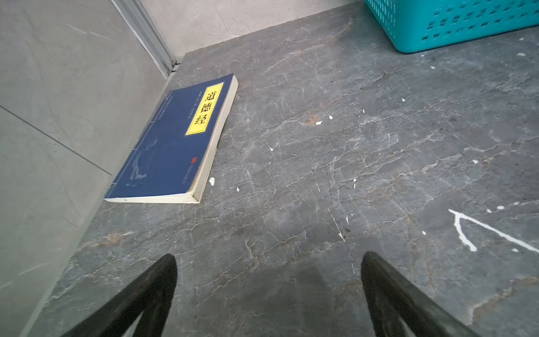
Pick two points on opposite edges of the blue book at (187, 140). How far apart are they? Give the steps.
True size ≈ 20.3 cm
Endpoints: (149, 203), (228, 74)
Size in the image = √((228 − 149)² + (203 − 74)²) = 151 px
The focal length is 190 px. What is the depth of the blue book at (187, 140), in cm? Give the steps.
Depth = focal length × true size / size in the image = 190 × 20.3 / 151 = 25.5 cm
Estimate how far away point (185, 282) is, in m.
0.154
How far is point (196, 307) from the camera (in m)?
0.141
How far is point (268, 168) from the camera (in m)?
0.194
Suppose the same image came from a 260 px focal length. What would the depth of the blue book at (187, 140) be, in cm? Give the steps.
Depth = focal length × true size / size in the image = 260 × 20.3 / 151 = 35.0 cm
